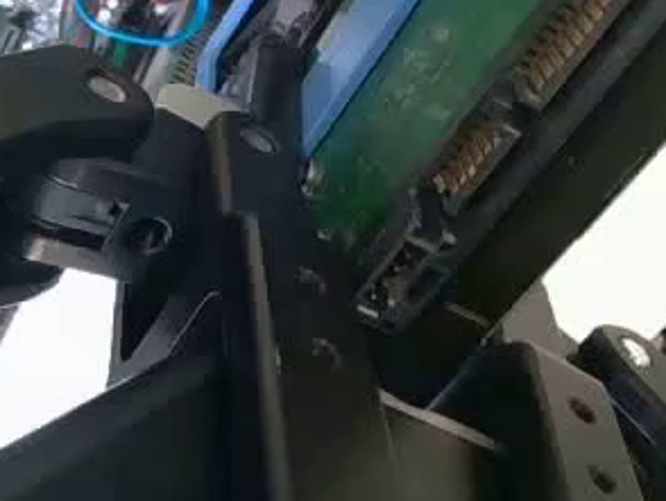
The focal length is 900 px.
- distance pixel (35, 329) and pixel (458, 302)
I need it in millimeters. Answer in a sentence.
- The actual distance between pixel (35, 329) and pixel (458, 302) is close to 444 mm.
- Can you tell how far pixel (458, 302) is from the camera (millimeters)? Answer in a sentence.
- The camera sees pixel (458, 302) at a depth of 115 mm.
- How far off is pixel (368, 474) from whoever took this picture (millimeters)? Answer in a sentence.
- Looking through the camera, pixel (368, 474) is about 75 mm away.
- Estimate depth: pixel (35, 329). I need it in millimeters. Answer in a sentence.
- The z-distance from the camera to pixel (35, 329) is 516 mm.
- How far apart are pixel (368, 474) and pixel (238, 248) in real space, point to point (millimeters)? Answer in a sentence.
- The direct distance between pixel (368, 474) and pixel (238, 248) works out to 28 mm.
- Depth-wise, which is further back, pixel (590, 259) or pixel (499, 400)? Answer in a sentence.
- Depth comparison of pixel (590, 259) and pixel (499, 400): the farther is pixel (590, 259).
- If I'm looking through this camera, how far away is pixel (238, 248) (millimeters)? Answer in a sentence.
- The camera's distance to pixel (238, 248) comes out to 92 mm.
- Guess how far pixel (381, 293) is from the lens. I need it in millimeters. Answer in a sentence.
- From the viewpoint of this photo, pixel (381, 293) is 115 mm away.
